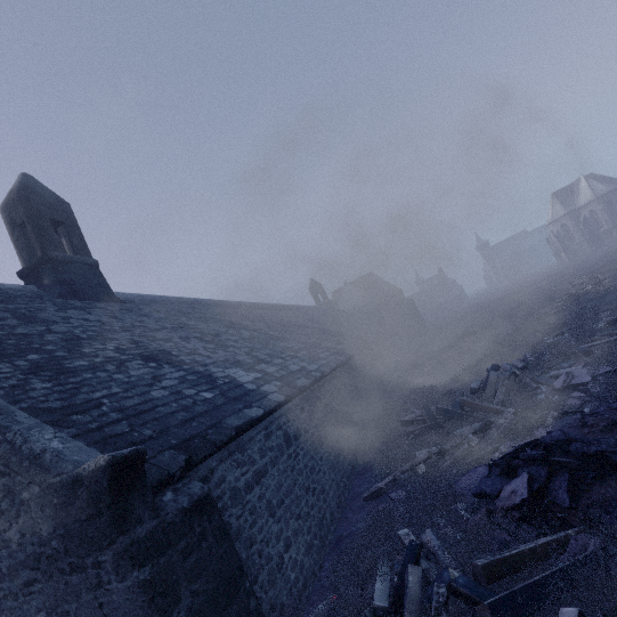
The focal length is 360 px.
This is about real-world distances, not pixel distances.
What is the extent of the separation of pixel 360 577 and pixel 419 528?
1140mm

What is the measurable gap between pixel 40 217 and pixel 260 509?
11.6 meters

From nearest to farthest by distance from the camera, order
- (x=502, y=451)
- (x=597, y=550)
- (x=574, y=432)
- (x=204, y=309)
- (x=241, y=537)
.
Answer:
(x=597, y=550) → (x=241, y=537) → (x=574, y=432) → (x=502, y=451) → (x=204, y=309)

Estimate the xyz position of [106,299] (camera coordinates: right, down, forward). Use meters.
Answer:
(-6.80, -0.26, 12.45)

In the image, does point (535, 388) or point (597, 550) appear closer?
point (597, 550)

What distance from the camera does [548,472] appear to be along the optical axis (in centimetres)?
452

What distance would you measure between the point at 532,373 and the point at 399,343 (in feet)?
105

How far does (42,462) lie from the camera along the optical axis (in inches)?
135

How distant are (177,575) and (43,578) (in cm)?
131

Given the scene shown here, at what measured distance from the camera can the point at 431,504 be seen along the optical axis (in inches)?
222

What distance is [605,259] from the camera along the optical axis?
1469 inches

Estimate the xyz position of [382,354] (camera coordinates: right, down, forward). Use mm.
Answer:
(5259, 3319, 25610)

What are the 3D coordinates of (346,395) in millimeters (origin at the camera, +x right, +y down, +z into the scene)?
(1317, 3063, 12551)

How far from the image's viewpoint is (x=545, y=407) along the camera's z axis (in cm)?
780

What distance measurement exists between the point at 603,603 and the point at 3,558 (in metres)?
5.59

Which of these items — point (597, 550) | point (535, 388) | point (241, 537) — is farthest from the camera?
point (535, 388)

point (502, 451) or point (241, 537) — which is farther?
point (502, 451)

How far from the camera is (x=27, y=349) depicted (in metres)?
6.38

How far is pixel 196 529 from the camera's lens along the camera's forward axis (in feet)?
12.3

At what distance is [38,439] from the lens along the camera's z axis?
141 inches

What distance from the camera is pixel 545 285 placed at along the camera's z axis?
39660 mm

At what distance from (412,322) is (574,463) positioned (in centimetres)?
5035

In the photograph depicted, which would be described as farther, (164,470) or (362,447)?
(362,447)
